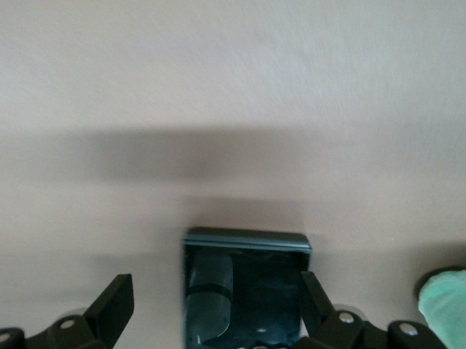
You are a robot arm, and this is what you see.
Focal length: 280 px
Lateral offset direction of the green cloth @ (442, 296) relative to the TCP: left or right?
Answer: right
